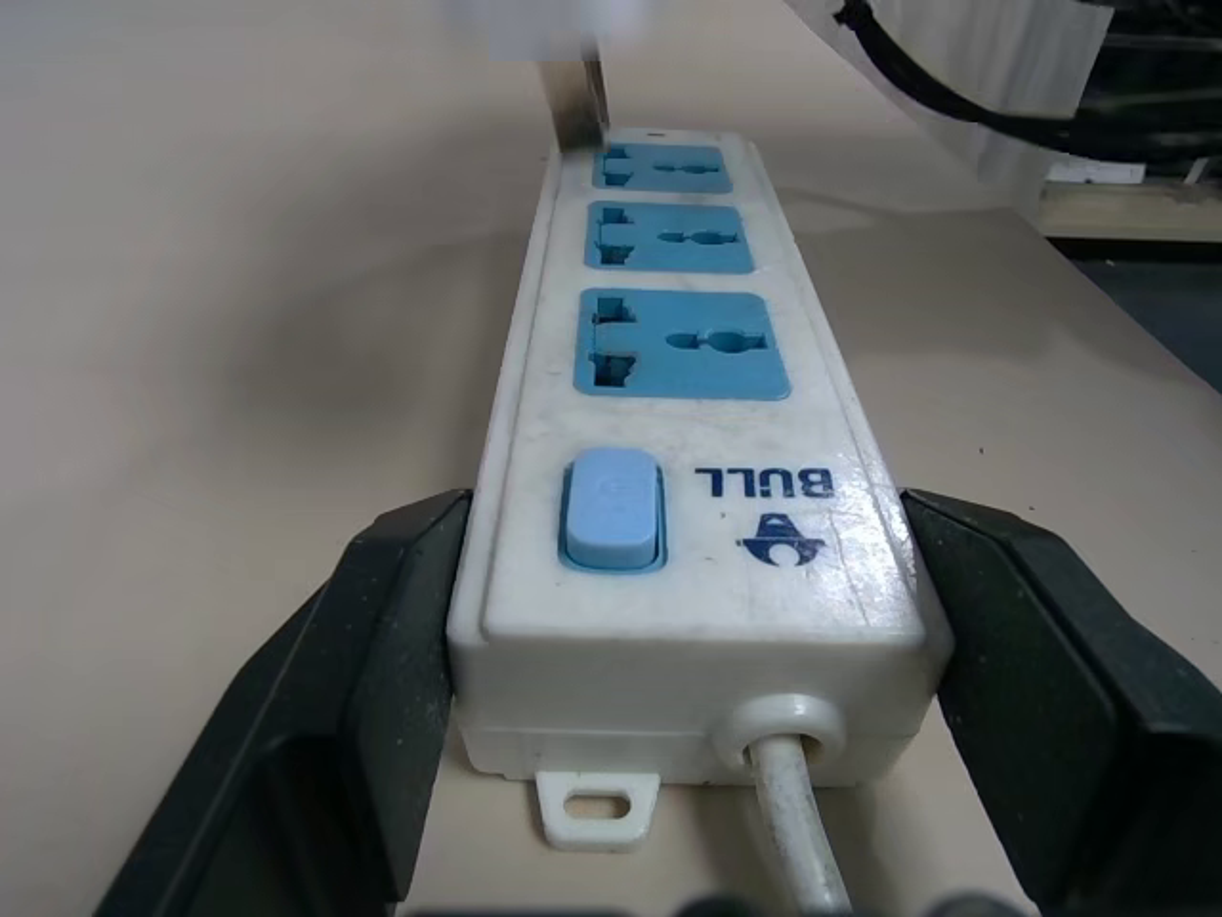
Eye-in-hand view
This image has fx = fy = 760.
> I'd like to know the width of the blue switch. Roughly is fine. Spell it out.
thirteen millimetres
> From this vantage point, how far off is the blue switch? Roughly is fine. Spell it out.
ninety millimetres
